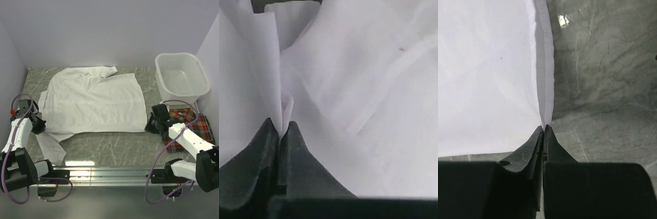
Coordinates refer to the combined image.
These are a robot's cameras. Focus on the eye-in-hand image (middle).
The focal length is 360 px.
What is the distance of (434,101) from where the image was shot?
23.7cm

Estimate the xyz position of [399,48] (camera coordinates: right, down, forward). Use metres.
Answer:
(0.041, -0.036, 0.207)

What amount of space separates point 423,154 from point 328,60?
0.359ft

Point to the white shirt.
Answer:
[281,103]

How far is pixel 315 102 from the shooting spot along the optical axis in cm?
21.0

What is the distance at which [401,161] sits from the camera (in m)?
0.260

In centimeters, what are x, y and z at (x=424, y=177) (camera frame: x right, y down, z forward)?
(7.0, 5.0, 27.4)

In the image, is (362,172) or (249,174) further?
(362,172)

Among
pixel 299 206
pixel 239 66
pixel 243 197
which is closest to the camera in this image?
pixel 299 206

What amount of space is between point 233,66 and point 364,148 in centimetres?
10.6

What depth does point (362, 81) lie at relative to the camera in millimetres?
213

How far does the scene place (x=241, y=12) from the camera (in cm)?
17.0

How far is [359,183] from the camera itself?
0.257 metres

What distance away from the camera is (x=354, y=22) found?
19.0 centimetres

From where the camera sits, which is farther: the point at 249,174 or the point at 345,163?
the point at 345,163

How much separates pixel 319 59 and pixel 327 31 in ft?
0.054

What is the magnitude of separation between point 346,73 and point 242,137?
0.072 meters

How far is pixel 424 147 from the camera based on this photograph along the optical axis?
0.258 meters
